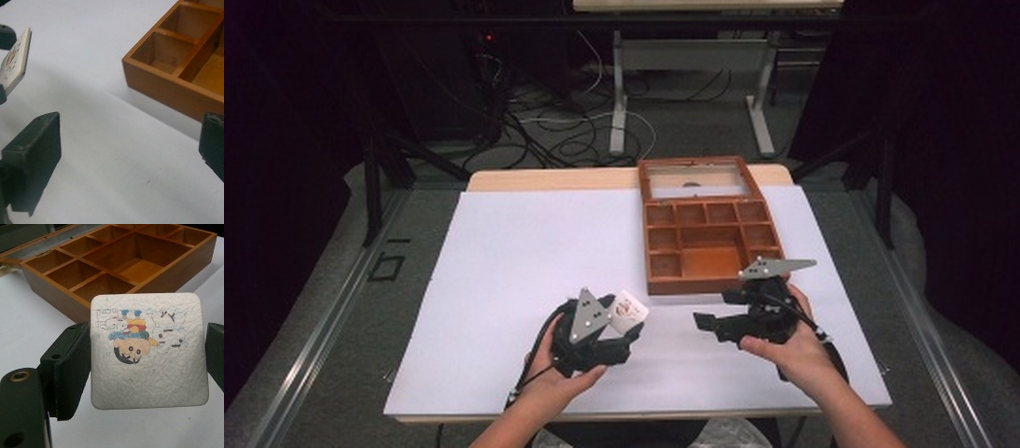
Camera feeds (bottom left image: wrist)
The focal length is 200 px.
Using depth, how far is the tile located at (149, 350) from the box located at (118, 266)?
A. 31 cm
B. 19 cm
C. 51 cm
A
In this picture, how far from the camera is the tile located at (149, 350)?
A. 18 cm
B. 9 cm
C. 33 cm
B
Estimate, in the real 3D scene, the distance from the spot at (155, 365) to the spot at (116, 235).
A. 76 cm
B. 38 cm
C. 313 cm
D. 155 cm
B
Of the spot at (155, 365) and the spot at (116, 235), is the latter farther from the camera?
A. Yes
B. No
A
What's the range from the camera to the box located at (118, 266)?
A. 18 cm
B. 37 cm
B
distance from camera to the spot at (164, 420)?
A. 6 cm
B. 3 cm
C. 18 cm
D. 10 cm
C
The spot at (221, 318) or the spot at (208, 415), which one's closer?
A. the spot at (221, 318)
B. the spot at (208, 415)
B
